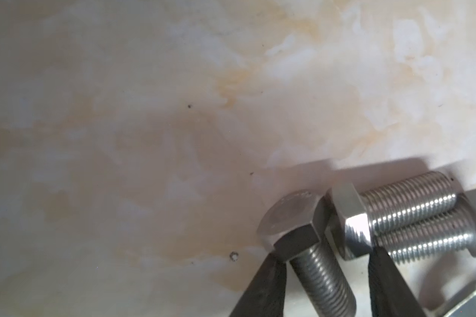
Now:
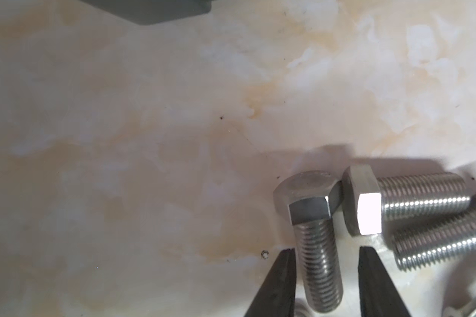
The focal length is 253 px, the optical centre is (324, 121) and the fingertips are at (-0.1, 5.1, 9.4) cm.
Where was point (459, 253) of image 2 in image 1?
[439, 251]
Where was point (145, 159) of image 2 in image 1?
[98, 150]
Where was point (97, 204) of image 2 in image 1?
[37, 199]
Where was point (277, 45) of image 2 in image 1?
[256, 30]
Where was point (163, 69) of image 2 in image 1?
[122, 47]
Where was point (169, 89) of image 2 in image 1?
[128, 71]
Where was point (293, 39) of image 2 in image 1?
[273, 25]
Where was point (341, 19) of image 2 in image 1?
[326, 6]
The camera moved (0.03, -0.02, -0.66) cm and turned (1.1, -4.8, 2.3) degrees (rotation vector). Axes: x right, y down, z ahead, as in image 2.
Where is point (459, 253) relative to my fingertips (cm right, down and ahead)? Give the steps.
In image 1: (439, 251)
Lens distortion: small, but non-square pixels can throw off triangulation
Estimated depth ~ 10.3 cm
Right of the camera ~ 5.5 cm
Down from the camera ~ 5.0 cm
Offset = (right, down, depth) - fingertips = (5.5, 5.0, 10.3) - (-0.1, 5.1, 9.4) = (5.6, -0.1, 0.9) cm
Between the fingers? no
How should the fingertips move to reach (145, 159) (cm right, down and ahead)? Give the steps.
In image 1: (98, 150)
Lens distortion: small
Corrected for the turn = (98, 150) rotated by (-1.1, 4.8, -2.3) degrees = (134, 161)
Disparity in x = 134 - 145 = -11 px
Pixels from centre = 134 - 324 = -190 px
Depth = (focal length * move right - pixels from centre * move ahead) / disparity = (253 * 0.03 - (-190) * (-0.66)) / (-11) = (7.59 - 125.4) / (-11) = -117.81 / (-11) = 10.7 cm
Right of the camera = (x - centre x) * depth / focal length = (145 - 324) * 10.7 / 253 = -7.6 cm
Down from the camera = (y - centre y) * depth / focal length = (159 - 121) * 10.7 / 253 = 1.6 cm
Offset = (right, down, depth) - fingertips = (-7.6, 1.6, 10.7) - (-0.1, 5.1, 9.4) = (-7.5, -3.5, 1.3) cm
Between the fingers? no
